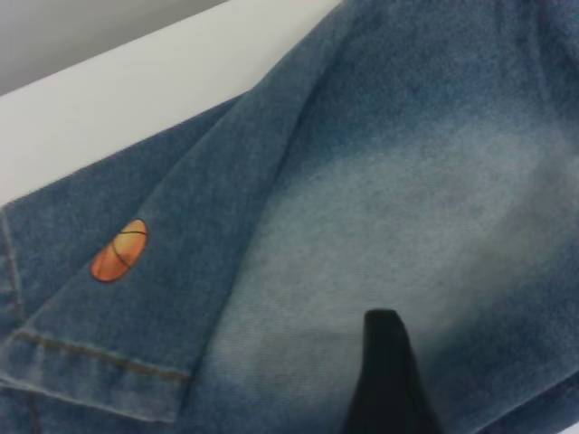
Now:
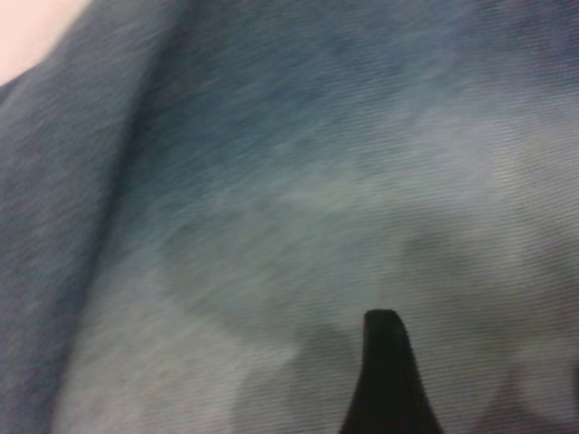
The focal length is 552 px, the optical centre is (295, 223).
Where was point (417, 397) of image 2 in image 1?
on the gripper
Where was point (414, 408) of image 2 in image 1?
on the gripper
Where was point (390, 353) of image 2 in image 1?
on the gripper
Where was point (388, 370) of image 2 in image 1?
on the gripper
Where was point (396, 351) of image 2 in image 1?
on the gripper
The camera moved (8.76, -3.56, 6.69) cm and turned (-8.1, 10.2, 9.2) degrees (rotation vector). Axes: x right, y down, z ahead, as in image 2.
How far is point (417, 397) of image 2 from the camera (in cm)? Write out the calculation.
Same point in image 1: it moves with the camera, so can't triangulate
Depth ≈ 9.0 cm
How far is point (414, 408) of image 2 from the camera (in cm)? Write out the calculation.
Same point in image 1: it moves with the camera, so can't triangulate
Depth ≈ 8.7 cm
